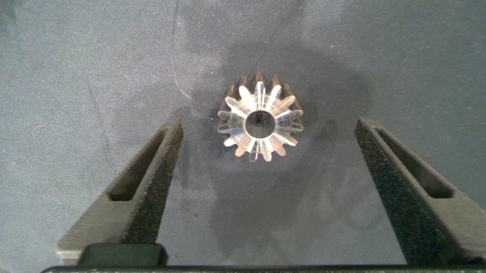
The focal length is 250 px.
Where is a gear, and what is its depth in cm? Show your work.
Pixel: (260, 122)
Edges: (224, 101), (293, 133)
Size in the image = √((293 - 224)² + (133 - 101)²) = 76 px
Real size ≈ 3.7 cm
Depth = focal length · real size / size in the image = 250 · 3.7 / 76 = 12.2 cm
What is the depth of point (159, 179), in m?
0.096
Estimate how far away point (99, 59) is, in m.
0.134
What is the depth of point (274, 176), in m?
0.164
